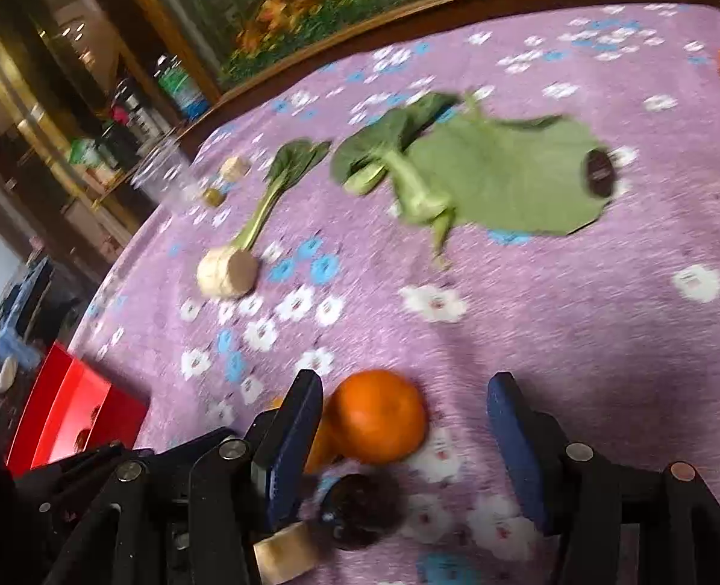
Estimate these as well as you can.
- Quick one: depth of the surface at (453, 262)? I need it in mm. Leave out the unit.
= 170
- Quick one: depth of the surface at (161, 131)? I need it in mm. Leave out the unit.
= 1486
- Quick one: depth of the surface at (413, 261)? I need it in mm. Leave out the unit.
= 182
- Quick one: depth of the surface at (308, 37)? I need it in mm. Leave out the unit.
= 1028
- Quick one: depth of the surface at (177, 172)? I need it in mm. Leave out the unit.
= 404
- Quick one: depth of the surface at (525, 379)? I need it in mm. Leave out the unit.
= 122
